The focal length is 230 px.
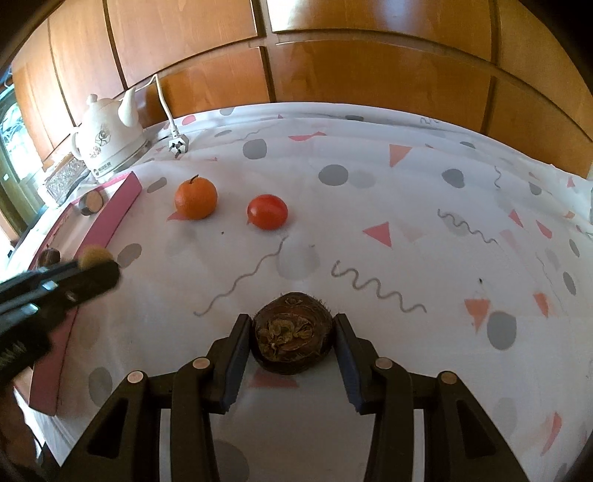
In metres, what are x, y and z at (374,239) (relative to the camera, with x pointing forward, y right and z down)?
(0.159, 0.061, -0.014)

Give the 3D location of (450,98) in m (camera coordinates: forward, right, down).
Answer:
(0.225, 0.251, -0.253)

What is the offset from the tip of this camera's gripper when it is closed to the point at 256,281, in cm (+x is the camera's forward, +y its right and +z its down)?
(1.6, -2.3, -2.2)

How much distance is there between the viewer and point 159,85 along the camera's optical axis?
9.46 inches

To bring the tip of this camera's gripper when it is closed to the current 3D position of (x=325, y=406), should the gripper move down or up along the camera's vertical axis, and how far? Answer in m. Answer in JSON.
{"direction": "down", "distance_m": 0.036}

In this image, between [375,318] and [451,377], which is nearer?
[451,377]

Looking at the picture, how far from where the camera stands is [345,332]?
3.84 inches

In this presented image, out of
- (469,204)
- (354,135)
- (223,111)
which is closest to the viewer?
(469,204)

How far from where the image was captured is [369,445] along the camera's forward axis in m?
0.08

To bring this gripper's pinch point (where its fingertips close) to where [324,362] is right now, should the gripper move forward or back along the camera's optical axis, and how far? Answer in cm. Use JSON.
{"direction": "back", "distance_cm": 2.0}

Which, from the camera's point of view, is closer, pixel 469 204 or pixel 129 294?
pixel 129 294

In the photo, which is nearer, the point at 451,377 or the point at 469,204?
the point at 451,377

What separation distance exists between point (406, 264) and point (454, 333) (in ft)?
0.19

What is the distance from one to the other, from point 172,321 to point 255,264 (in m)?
0.07

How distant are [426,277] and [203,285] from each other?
0.15 metres

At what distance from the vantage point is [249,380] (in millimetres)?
106

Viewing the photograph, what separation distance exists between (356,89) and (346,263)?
1.006ft

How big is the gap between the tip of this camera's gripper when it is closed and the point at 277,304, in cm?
2.4

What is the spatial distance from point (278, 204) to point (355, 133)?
18.4 cm

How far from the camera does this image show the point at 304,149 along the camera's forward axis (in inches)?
8.84

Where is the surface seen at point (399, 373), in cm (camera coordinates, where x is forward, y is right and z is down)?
(6.8, 3.9, 4.1)

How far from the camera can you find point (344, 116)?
0.30 meters

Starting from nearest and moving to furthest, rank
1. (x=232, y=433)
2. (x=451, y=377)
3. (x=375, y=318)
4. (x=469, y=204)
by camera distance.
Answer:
1. (x=451, y=377)
2. (x=232, y=433)
3. (x=375, y=318)
4. (x=469, y=204)

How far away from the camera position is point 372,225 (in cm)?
16.8

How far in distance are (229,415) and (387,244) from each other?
5.86 inches

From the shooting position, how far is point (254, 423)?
91 mm

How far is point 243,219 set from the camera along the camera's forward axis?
0.604 feet
